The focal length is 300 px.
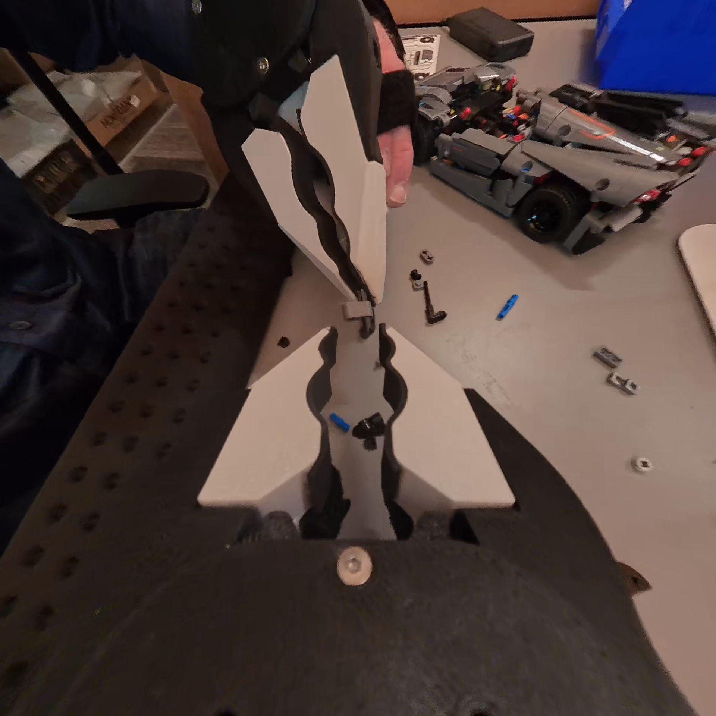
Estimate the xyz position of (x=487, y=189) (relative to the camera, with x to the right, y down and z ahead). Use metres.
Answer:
(0.120, -0.157, 0.279)

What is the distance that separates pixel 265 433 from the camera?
0.257ft

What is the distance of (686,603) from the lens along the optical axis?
15.0 cm

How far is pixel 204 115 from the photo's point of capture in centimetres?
58.5

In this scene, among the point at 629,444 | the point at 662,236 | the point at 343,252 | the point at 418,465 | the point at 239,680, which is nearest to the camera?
the point at 239,680

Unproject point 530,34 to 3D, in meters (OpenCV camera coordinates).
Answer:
(0.231, -0.432, 0.401)

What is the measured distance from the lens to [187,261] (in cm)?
26.0

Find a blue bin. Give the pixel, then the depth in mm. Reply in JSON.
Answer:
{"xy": [659, 46], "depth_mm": 322}

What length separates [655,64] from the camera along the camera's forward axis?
13.16 inches

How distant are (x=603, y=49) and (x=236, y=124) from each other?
0.444 m

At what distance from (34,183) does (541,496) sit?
219.1 cm

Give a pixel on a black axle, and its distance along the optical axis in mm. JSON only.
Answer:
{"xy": [430, 305], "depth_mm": 236}

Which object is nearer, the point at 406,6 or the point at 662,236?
the point at 662,236

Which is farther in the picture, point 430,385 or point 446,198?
point 446,198

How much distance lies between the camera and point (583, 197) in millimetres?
232

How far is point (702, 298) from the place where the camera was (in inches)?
8.75

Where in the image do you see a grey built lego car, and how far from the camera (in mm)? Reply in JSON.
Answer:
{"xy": [561, 154], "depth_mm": 225}

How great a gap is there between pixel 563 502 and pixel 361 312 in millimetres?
111

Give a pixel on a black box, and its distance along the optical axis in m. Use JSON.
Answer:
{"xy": [491, 37], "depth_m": 0.408}

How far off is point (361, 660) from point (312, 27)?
193 millimetres

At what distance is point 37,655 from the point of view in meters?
0.143
